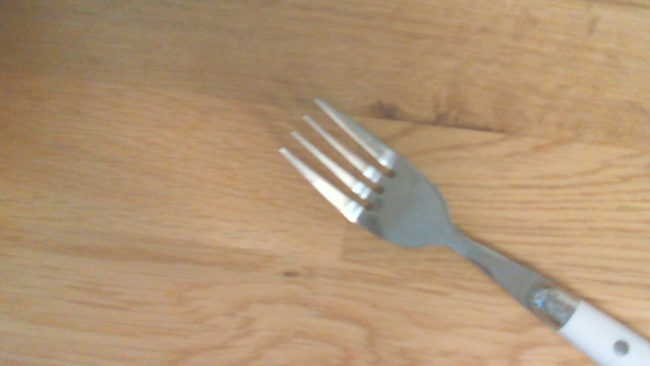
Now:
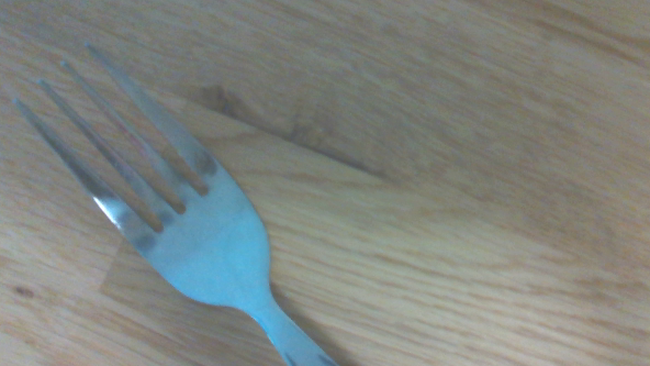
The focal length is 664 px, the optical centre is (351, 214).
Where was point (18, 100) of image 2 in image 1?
[245, 147]
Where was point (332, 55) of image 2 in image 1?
[447, 57]
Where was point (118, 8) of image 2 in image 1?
[292, 64]
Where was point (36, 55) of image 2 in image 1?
[247, 112]
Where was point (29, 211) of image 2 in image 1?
[278, 220]
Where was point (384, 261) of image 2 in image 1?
[520, 188]
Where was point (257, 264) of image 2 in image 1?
[440, 213]
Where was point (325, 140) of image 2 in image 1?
[459, 117]
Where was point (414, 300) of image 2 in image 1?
[546, 208]
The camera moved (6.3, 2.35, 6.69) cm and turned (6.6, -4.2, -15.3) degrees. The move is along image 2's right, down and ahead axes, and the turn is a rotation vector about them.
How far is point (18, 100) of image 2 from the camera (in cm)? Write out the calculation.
In image 1: (245, 147)
Lens distortion: small
Corrected for the turn = (245, 147) rotated by (-6.6, 4.2, 15.3) degrees = (305, 204)
Shift in x = 305 - 18 = 287 px
Pixels from centre = 305 - 351 = -46 px
Depth = (focal length * move right - pixels from centre * move ahead) / shift = (664 * 6.3 - (-46) * 6.69) / 287 = (4183.2 - (-307.74)) / 287 = 4490.94 / 287 = 15.6 cm
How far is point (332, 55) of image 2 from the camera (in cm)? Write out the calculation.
In image 1: (447, 57)
Lens distortion: small
Corrected for the turn = (447, 57) rotated by (-6.6, 4.2, 15.3) degrees = (523, 170)
Shift in x = 523 - 332 = 191 px
Pixels from centre = 523 - 351 = 172 px
Depth = (focal length * move right - pixels from centre * move ahead) / shift = (664 * 6.3 - 172 * 6.69) / 191 = (4183.2 - 1150.68) / 191 = 3032.52 / 191 = 15.9 cm
